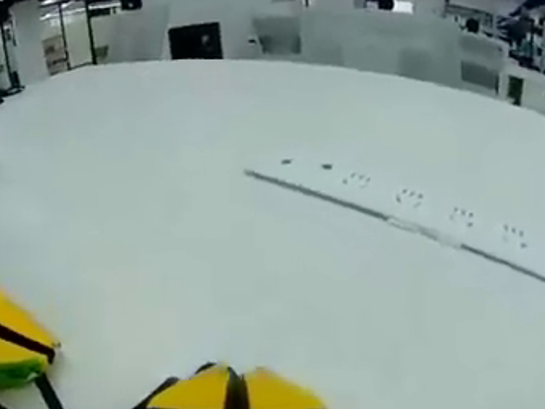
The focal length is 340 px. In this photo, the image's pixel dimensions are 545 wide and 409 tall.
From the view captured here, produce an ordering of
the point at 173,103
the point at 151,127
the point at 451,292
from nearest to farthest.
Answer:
the point at 451,292, the point at 151,127, the point at 173,103

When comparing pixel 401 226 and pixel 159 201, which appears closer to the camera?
pixel 401 226

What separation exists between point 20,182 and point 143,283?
0.231m

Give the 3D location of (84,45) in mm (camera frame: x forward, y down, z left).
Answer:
(4891, -2909, 3292)

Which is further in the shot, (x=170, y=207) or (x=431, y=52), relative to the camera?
(x=431, y=52)

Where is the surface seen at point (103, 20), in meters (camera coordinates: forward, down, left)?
(4.880, -3.388, 2.946)

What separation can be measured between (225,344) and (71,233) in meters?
0.144

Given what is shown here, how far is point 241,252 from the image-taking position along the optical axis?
19.1 cm

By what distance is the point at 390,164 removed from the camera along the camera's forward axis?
0.290 metres

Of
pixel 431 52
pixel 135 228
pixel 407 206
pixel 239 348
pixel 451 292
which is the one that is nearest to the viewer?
pixel 239 348

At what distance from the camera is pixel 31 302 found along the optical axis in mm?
148

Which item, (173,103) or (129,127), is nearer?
(129,127)

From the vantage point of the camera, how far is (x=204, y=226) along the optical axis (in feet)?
0.698

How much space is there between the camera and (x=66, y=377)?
0.113 meters

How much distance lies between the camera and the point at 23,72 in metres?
4.343

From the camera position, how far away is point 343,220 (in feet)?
0.714

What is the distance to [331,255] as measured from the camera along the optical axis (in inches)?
7.38

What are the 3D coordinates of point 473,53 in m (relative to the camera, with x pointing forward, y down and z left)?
(1.514, -0.835, -1.151)

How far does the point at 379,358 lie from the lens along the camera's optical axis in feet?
0.423

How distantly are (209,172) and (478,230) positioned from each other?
0.216m

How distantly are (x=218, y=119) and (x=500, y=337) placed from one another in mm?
370

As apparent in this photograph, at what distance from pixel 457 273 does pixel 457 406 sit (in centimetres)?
8.4

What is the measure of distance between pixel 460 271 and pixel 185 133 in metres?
0.308
